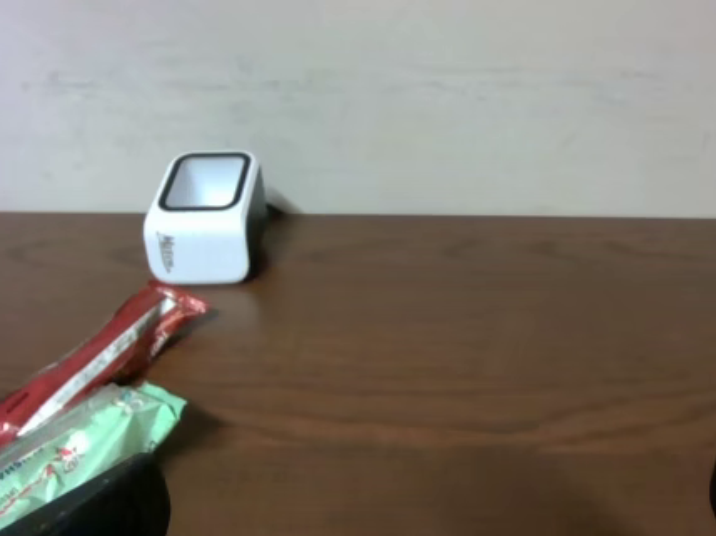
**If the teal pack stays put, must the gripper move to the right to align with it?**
no

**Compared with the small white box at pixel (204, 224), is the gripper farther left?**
no

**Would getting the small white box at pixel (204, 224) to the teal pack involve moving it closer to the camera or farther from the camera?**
closer

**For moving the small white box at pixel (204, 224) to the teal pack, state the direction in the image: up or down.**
down

